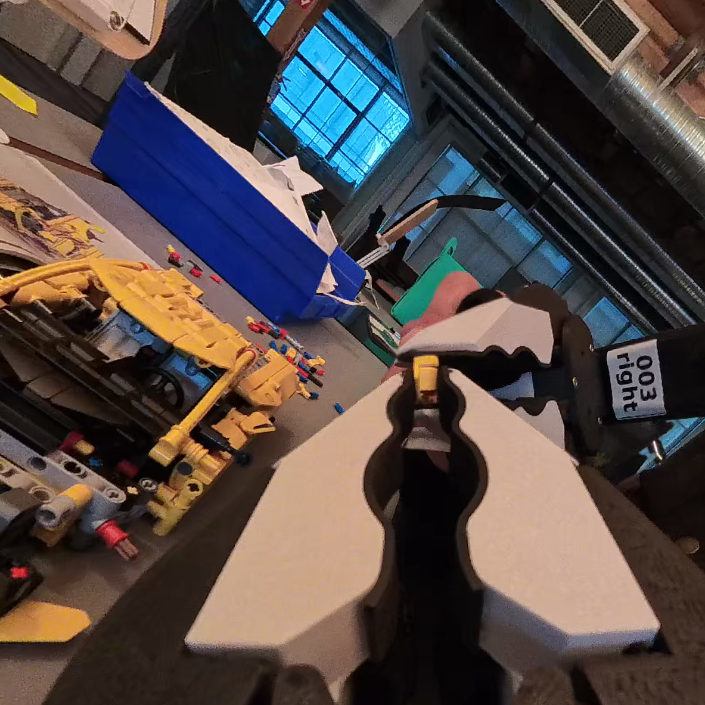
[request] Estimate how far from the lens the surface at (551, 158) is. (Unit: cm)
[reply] 497.4 cm.
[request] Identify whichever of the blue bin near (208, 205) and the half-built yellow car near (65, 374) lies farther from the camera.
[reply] The blue bin.
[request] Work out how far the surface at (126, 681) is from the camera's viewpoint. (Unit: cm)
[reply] 6.0 cm.
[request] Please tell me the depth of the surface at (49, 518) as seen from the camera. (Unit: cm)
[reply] 16.3 cm.
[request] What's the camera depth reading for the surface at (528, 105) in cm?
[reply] 488.3 cm.
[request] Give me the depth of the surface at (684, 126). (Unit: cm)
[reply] 291.3 cm.
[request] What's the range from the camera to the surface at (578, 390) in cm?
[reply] 22.0 cm.
